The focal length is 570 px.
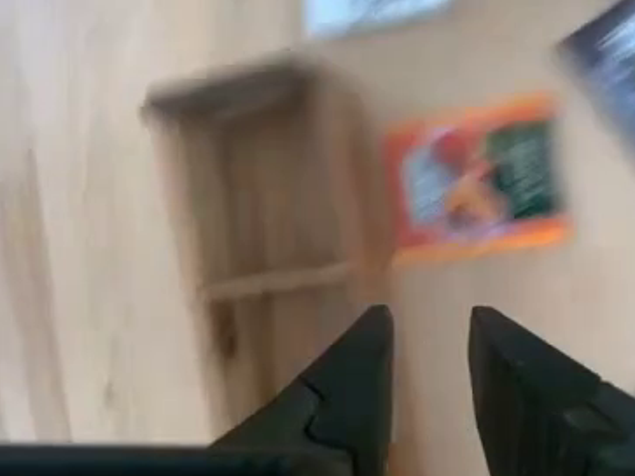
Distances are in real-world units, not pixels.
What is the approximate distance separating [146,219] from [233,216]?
0.203ft

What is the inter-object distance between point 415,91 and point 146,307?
0.18 m

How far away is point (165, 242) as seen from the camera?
1.000 feet

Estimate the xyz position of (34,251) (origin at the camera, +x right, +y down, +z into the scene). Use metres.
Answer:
(-0.159, 0.008, 0.335)

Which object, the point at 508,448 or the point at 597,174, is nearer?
the point at 508,448

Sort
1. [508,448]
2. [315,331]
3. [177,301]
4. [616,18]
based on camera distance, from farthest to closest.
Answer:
[177,301], [315,331], [616,18], [508,448]

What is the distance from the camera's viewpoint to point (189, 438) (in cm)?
30.4

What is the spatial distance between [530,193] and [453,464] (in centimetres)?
13.0

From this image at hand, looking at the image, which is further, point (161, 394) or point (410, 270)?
point (161, 394)

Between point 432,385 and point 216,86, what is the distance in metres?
0.16

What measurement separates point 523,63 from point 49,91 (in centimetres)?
25.2

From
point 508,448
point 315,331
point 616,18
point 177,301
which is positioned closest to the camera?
point 508,448

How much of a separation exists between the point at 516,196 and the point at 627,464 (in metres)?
0.20

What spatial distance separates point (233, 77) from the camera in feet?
0.71

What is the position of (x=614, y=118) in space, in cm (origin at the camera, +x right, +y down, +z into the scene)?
(12.5, -5.0, 22.8)

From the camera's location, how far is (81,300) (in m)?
0.33

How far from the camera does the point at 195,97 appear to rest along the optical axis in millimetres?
223

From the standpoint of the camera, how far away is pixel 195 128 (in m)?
0.26

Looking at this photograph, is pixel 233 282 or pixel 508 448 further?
pixel 233 282

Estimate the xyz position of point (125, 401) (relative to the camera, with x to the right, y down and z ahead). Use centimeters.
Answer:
(-10.4, 9.0, 31.7)

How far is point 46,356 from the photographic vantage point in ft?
1.10

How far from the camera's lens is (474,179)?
0.804 ft

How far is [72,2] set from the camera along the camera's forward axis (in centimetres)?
31.9
